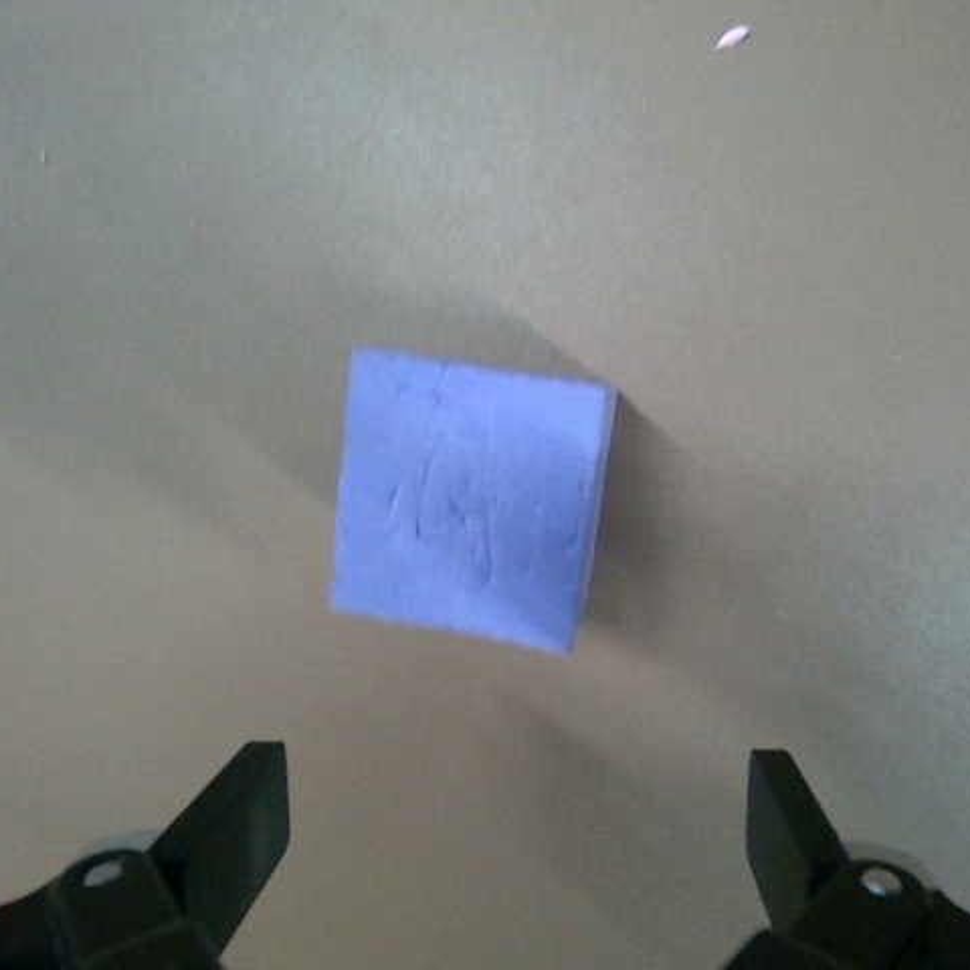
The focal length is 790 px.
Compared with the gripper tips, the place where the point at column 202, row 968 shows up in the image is lower.
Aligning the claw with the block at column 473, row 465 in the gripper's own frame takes 0.01 metres to the left and 0.07 metres up.
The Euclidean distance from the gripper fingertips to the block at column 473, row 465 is 0.07 metres.
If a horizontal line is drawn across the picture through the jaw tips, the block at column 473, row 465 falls above it.
